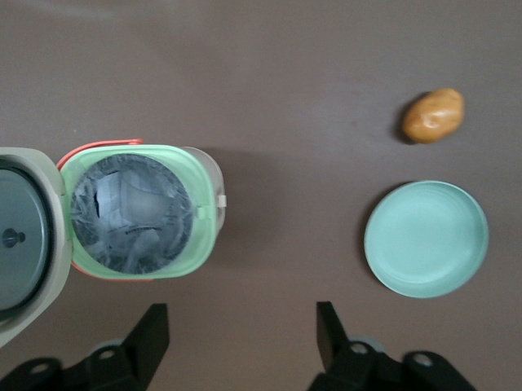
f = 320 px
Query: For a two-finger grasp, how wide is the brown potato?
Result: 2.6 inches
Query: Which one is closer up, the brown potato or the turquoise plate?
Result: the brown potato
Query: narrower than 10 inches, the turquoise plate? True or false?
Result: true
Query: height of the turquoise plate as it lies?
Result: 0.9 inches
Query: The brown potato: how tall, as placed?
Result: 2.1 inches
